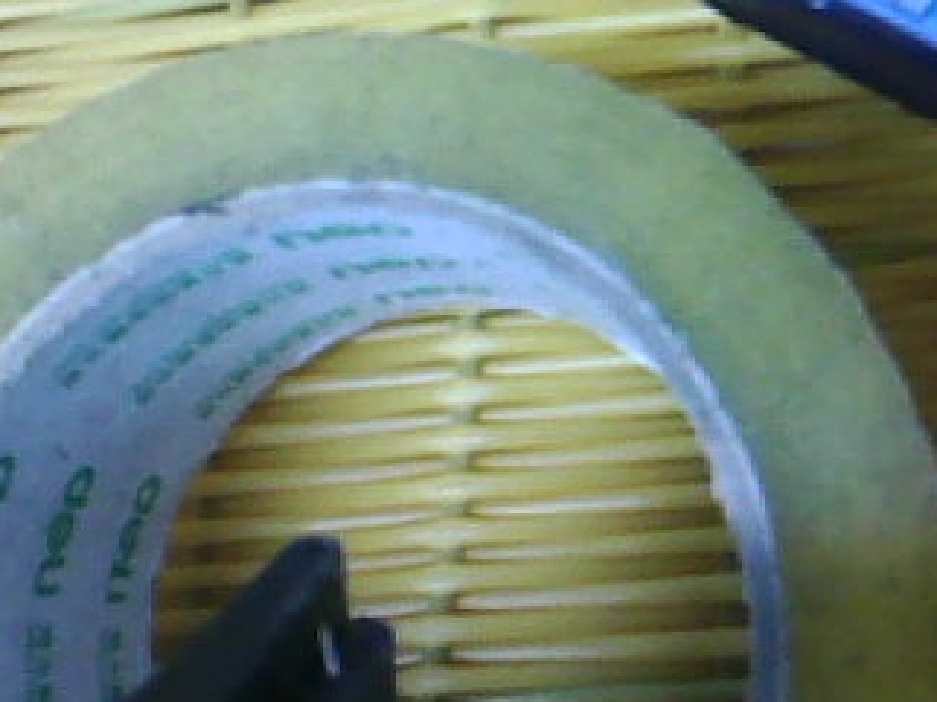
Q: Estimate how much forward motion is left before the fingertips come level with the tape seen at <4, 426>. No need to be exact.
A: 2 centimeters
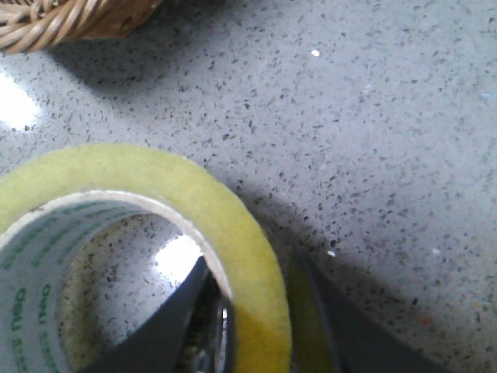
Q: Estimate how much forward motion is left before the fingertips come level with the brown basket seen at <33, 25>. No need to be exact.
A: 4 centimeters
